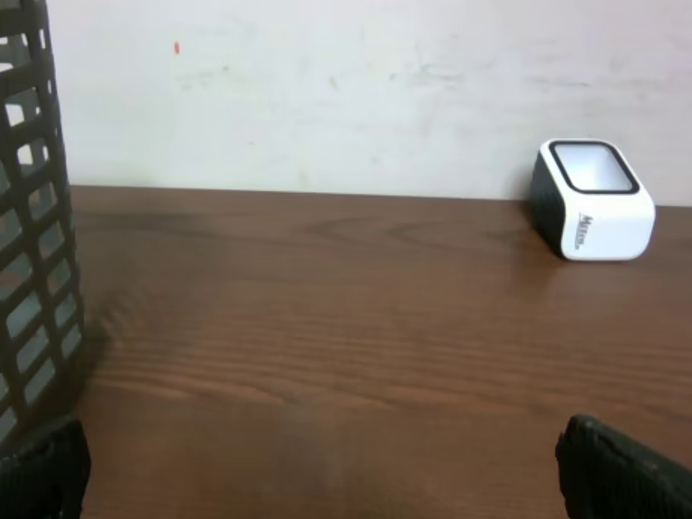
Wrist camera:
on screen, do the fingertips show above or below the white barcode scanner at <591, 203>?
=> Below.
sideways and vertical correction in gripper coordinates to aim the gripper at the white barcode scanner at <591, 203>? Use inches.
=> 9.9 inches to the right and 2.7 inches down.
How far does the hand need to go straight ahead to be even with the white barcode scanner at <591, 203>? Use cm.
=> 35.9 centimeters.
